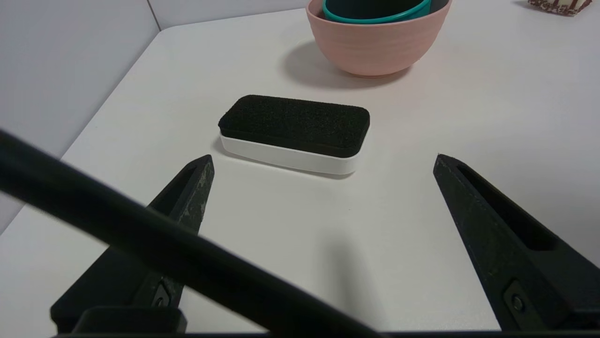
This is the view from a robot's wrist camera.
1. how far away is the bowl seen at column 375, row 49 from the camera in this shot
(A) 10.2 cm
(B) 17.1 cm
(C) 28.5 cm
C
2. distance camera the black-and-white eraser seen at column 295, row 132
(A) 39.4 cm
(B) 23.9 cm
B
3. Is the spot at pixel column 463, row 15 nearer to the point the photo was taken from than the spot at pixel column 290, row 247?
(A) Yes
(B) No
B
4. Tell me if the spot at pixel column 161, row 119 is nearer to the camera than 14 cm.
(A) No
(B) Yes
A
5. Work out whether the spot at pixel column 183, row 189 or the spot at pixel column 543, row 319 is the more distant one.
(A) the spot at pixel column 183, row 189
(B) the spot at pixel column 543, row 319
A
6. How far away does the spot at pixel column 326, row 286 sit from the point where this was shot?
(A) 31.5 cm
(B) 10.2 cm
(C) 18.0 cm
C
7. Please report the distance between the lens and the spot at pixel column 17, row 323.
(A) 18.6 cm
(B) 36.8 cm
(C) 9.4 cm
A
